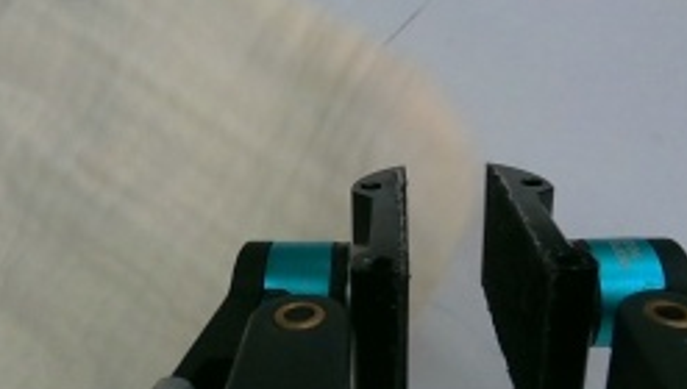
the spot at pixel (435, 162) camera range (cm) = 17.1
the spot at pixel (318, 9) camera range (cm) = 20.3
the spot at pixel (157, 248) camera range (cm) = 16.5
the spot at pixel (507, 218) camera range (cm) = 8.9
the spot at pixel (524, 268) camera range (cm) = 8.1
